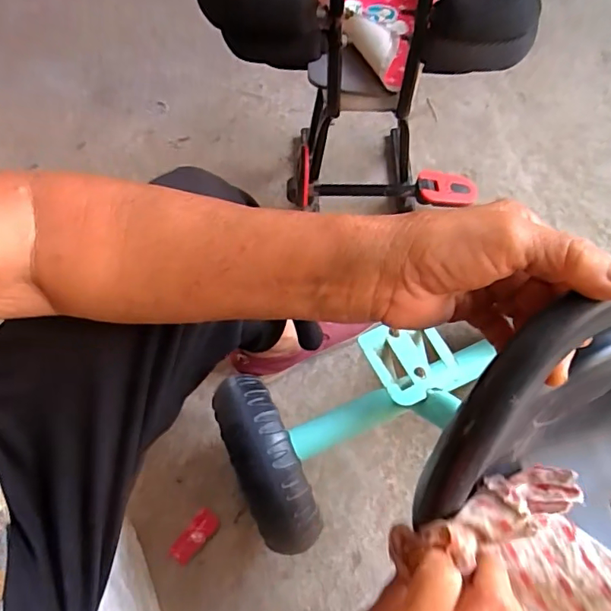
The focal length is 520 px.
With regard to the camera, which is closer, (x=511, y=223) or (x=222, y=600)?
(x=511, y=223)

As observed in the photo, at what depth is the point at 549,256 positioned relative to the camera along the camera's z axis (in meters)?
0.226

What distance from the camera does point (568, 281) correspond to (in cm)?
22.8

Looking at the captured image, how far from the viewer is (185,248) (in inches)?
10.59

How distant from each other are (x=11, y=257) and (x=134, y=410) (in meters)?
0.134

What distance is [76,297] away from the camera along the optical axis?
0.287m

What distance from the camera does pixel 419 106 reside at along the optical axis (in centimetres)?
95.3

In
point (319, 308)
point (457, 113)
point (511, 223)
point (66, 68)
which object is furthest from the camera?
point (66, 68)

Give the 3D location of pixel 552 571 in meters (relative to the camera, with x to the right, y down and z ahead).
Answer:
(0.150, 0.163, 0.315)

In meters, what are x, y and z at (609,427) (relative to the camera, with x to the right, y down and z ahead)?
(0.216, 0.087, 0.368)

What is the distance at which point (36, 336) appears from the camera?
0.341 meters

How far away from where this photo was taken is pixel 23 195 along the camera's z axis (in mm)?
273

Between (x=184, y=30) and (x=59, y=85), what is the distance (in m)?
0.320

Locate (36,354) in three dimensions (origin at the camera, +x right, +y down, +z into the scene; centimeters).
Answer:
(-17.8, 3.2, 34.1)

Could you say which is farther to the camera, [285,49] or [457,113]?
[457,113]

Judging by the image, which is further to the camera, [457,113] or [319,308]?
[457,113]

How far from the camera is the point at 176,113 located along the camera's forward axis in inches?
40.52

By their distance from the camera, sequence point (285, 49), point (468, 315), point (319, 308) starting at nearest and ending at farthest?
point (319, 308) < point (468, 315) < point (285, 49)

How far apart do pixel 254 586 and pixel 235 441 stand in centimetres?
23.5

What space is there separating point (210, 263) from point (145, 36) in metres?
1.144

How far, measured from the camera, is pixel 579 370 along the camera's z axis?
0.949 feet

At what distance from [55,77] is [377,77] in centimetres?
75.1

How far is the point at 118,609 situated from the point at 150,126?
838mm
